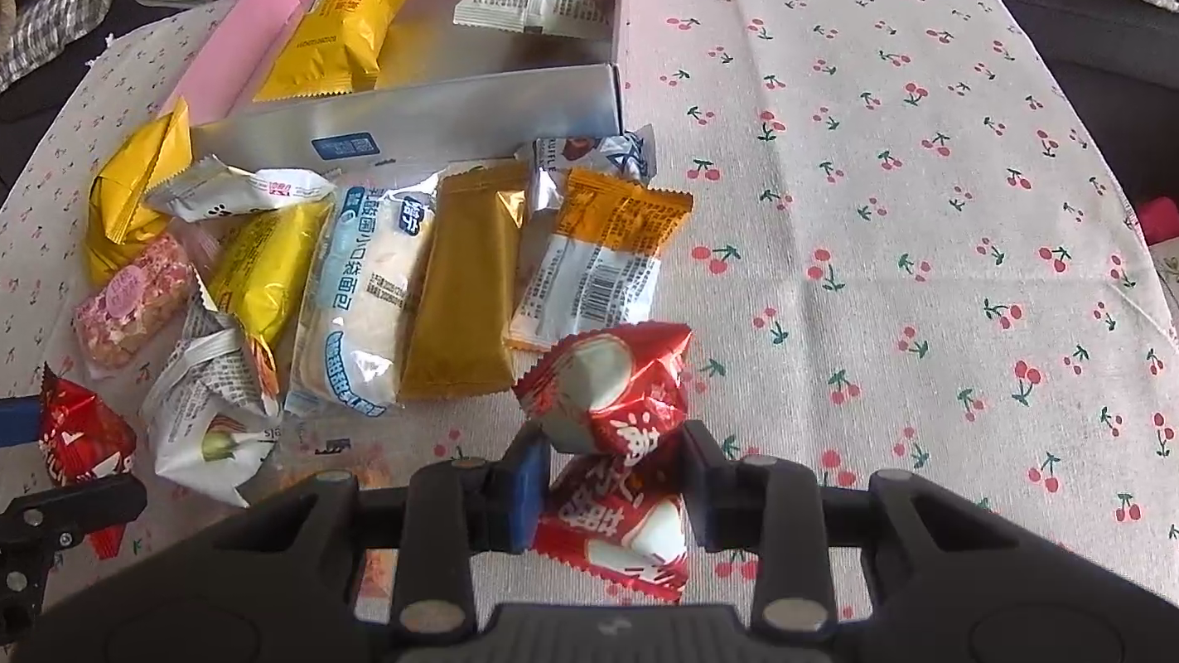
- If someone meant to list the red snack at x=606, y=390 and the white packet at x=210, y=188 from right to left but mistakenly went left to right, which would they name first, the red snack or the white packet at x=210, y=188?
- The white packet.
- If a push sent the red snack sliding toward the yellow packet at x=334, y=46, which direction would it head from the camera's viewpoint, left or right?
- Left.
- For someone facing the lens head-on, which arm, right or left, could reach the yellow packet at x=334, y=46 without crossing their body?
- Right.
